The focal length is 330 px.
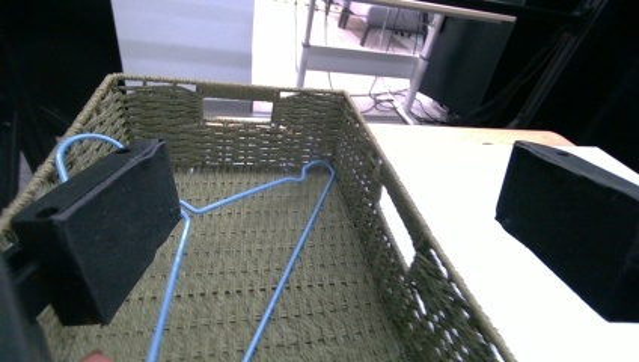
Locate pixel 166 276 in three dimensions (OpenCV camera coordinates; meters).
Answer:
(-0.136, 0.085, 0.289)

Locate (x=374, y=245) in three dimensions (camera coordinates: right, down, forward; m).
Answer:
(0.053, 0.062, 0.319)

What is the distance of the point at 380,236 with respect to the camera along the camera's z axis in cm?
30.2

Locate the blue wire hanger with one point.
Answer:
(290, 266)

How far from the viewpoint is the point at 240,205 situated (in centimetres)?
37.3

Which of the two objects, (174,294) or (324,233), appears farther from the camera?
(324,233)

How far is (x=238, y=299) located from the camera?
11.17 inches

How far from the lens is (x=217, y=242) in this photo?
1.077 ft

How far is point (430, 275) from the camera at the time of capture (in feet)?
0.715

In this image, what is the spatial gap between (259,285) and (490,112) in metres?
1.896

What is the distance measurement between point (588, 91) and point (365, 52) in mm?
1076

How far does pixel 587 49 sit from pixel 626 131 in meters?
0.365

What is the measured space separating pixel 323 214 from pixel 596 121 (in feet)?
5.130

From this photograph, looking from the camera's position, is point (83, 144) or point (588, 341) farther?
point (588, 341)

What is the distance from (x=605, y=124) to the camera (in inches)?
52.92

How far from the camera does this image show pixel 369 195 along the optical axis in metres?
0.327

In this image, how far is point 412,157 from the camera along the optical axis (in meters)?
0.532

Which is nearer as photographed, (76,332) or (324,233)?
(76,332)
